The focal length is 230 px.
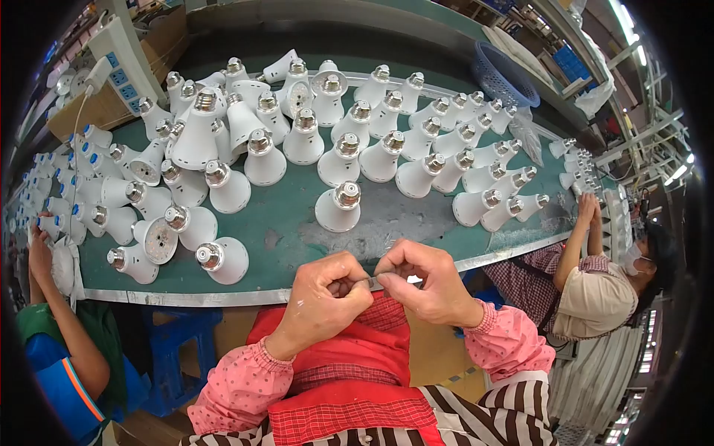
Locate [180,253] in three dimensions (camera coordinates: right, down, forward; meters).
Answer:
(-0.254, 0.039, 0.266)

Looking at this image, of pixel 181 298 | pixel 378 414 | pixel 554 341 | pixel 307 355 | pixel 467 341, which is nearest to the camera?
pixel 378 414

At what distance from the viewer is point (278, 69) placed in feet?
1.07

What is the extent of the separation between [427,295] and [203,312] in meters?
0.95

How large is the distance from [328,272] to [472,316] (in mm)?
174

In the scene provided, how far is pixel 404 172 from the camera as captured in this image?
1.172 feet

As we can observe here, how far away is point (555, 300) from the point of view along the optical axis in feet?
1.59

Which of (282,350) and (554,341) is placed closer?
(282,350)

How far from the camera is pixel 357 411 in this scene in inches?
7.98

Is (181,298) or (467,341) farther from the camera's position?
(467,341)

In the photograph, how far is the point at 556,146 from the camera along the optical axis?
0.58 metres

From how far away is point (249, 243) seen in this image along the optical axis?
29.9cm

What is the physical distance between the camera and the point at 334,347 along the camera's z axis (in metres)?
0.37

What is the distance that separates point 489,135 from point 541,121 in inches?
29.98

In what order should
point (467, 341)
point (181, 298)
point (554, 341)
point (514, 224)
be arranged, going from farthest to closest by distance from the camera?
1. point (554, 341)
2. point (514, 224)
3. point (467, 341)
4. point (181, 298)

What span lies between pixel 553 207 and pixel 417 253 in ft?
2.06

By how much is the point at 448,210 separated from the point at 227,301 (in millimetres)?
390

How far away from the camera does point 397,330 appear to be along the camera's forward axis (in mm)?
446

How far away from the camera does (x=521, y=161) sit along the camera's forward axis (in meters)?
0.51

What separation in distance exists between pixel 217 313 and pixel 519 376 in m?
1.10

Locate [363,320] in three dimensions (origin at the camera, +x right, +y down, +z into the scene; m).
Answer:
(0.023, 0.189, 0.436)

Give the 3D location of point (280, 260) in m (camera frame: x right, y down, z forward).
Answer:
(-0.100, 0.046, 0.303)

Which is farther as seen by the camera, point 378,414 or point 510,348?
point 510,348
